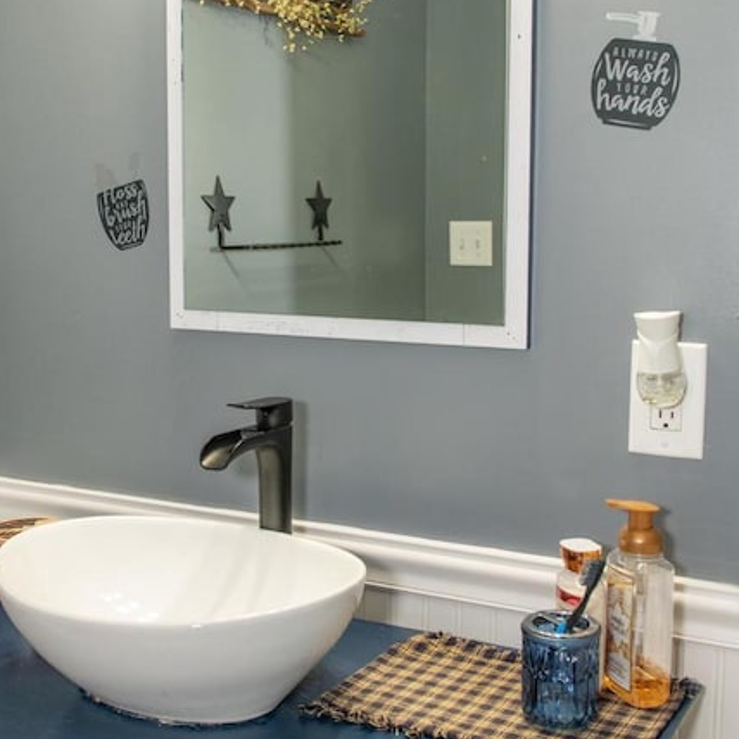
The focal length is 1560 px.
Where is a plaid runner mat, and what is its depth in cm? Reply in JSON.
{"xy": [487, 707], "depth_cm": 138.9}
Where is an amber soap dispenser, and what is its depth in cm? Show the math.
Pixel: (639, 610)
Opposite edges: (637, 503), (639, 708)
Apparent size = √((639 − 637)² + (708 − 503)²) = 205 px
Real size ≈ 18.4 cm
Distance = focal length × real size ÷ apparent size = 1560 × 18.4 ÷ 205 = 140.0 cm
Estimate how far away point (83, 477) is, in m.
1.839
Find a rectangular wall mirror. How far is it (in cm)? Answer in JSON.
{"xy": [354, 47], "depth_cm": 160.3}
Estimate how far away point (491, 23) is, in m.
1.510
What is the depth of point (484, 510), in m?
1.559
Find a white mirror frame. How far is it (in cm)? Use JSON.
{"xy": [513, 69], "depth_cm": 149.4}
